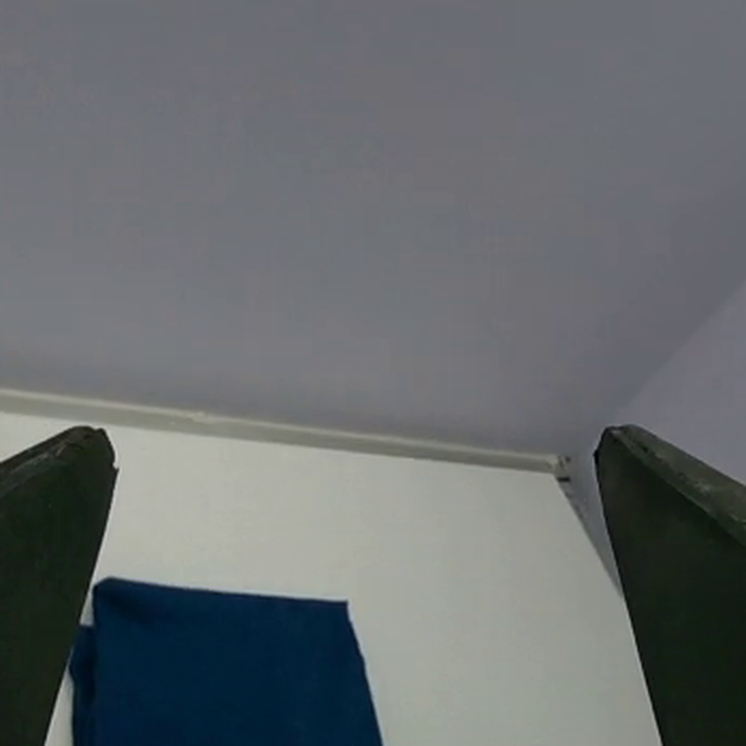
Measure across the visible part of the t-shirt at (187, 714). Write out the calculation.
Physical size: about 24.1 cm
Edges: (73, 714), (374, 714)
Apparent size = 374 - 73 = 301 px
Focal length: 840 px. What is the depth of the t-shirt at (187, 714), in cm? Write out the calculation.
Distance = focal length * physical size / apparent size = 840 * 24.1 / 301 = 67.3 cm
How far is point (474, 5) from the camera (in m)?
0.63
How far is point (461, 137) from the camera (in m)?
0.72
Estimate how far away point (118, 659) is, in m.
0.62
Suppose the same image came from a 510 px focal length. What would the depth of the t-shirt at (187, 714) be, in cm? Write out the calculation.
Distance = focal length * physical size / apparent size = 510 * 24.1 / 301 = 40.8 cm
